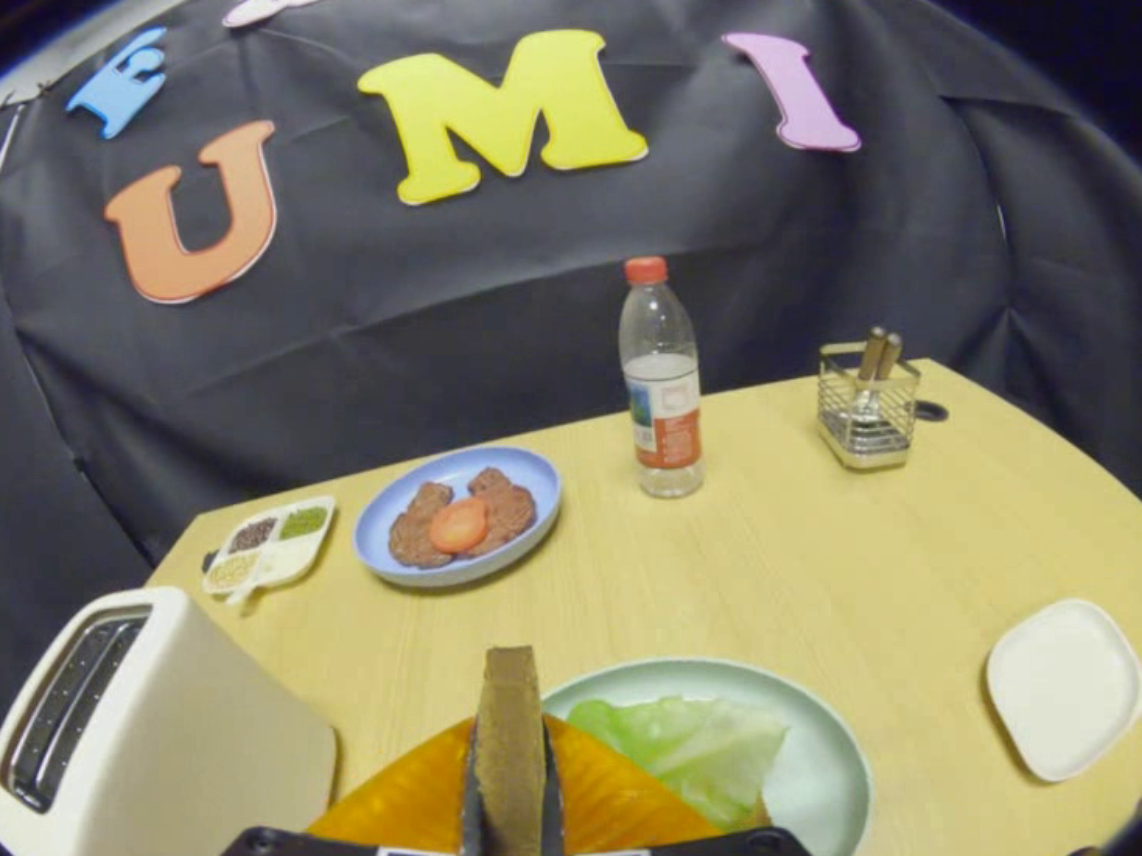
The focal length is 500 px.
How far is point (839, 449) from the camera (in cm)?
41.8
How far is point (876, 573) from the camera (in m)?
0.300
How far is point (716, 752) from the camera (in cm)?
20.5
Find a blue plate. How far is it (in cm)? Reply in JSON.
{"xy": [525, 466], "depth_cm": 52.7}
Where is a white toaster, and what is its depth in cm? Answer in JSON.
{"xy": [157, 754], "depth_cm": 13.4}
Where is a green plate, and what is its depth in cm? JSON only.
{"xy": [822, 785], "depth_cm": 17.5}
